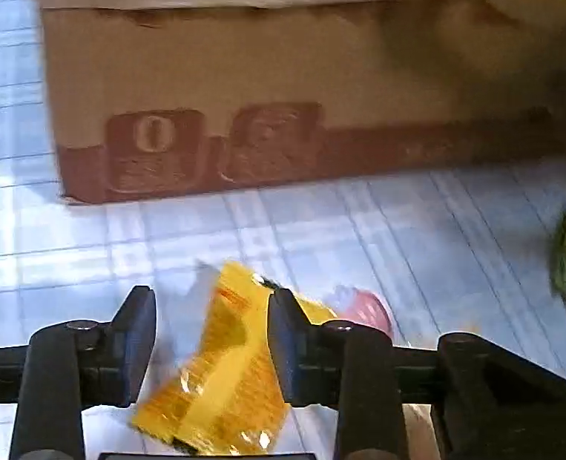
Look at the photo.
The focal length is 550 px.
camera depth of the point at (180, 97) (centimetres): 17.4
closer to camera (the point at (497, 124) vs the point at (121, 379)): point at (121, 379)
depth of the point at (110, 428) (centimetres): 14.5
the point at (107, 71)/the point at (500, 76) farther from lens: point at (500, 76)
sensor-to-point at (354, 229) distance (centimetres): 21.3
